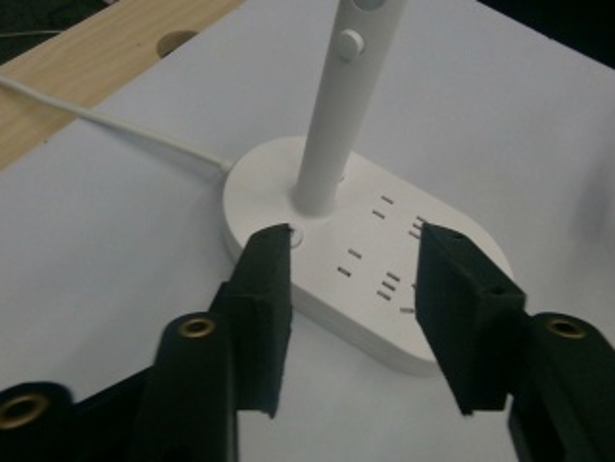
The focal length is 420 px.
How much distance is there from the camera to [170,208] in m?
0.258

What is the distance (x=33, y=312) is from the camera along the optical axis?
0.711 ft

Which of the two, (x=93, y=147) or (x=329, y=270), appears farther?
(x=93, y=147)

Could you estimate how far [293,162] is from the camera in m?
0.253

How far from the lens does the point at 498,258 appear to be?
0.242 metres

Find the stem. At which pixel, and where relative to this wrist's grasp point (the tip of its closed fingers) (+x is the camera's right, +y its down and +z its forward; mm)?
(333, 116), offset (-1, -55, 60)

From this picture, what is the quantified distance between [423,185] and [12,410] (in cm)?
27.9

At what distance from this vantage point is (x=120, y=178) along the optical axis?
26.3 cm

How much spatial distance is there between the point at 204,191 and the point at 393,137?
14.8cm

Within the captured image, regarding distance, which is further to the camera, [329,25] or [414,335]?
[329,25]

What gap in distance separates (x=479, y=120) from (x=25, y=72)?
1.185 feet

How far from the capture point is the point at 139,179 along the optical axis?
0.265 metres

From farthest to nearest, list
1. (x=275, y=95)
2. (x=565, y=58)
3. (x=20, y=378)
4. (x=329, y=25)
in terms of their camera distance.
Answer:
(x=565, y=58) > (x=329, y=25) > (x=275, y=95) > (x=20, y=378)

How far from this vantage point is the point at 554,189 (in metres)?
0.320

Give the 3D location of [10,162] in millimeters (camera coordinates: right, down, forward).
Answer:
(-198, -46, 281)

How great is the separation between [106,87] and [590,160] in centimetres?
39.9

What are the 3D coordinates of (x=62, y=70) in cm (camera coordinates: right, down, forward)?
(-19.2, -12.6, 32.9)

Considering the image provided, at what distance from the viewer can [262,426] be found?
207 mm
